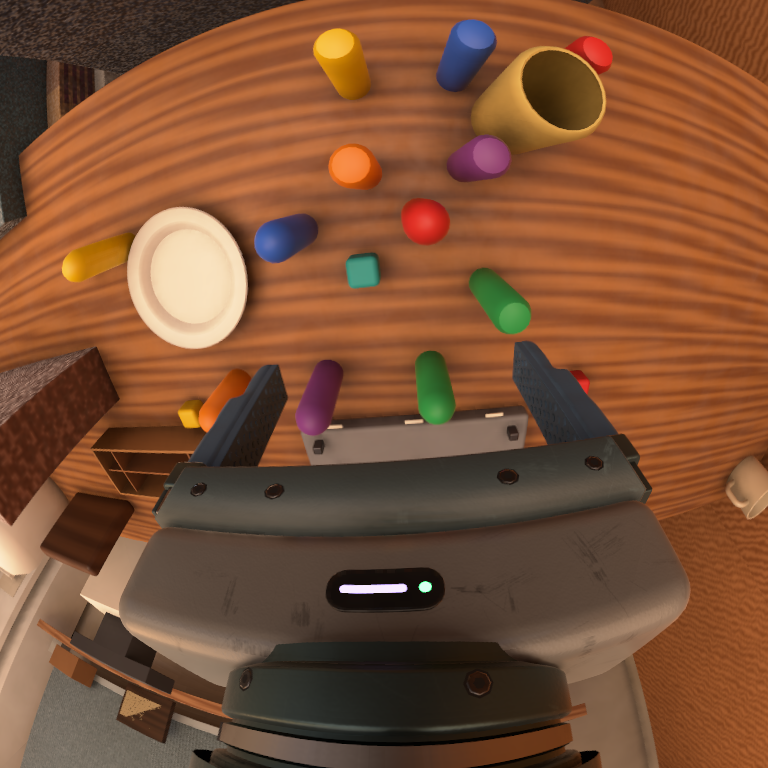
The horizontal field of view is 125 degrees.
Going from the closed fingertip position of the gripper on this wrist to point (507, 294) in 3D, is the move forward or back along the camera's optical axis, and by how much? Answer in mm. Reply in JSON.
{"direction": "forward", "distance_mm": 52}

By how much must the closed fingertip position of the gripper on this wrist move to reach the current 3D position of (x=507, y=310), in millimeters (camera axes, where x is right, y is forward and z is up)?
(72, 47, 40)

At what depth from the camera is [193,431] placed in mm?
377

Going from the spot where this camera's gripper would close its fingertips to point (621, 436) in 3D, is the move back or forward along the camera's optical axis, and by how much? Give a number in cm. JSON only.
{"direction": "back", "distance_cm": 7.7}

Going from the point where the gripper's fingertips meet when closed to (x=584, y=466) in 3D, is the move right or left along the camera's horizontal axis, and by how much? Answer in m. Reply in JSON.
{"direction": "right", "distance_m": 0.038}

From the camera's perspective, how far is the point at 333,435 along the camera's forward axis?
1.173 ft

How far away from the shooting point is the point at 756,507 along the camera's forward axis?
37.2cm

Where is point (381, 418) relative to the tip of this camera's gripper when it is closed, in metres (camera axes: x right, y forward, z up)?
(-0.009, 0.199, -0.042)

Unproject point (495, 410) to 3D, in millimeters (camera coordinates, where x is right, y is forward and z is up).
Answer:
(115, 351, -27)

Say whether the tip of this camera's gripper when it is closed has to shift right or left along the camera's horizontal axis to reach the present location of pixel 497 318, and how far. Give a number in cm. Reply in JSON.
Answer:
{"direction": "right", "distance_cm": 6.7}

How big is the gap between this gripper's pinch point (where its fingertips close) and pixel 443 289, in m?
0.161

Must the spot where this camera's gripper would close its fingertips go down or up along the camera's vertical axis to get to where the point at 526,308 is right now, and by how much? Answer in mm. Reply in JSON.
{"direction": "up", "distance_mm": 42}

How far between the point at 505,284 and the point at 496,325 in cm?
3.8

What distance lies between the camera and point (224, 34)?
17.3 centimetres

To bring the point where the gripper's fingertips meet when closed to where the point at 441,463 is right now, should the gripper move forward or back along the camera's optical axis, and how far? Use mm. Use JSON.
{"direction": "back", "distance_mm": 89}

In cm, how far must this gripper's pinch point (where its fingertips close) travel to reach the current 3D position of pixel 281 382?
5.5

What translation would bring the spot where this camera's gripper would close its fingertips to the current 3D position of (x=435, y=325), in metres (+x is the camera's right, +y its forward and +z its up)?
(0.041, 0.152, 0.047)

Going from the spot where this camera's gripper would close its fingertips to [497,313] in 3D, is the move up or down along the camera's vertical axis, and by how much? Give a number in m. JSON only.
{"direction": "up", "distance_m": 0.039}

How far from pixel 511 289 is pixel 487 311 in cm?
2.3

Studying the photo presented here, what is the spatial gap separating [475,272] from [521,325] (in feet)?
0.298
